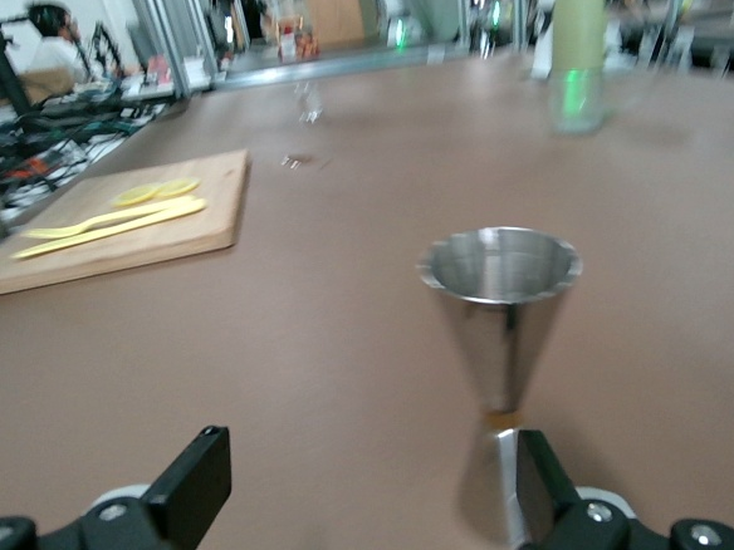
Can you confirm the jaws are lined up with the jigger to within 3 cm? Reply YES or NO. NO
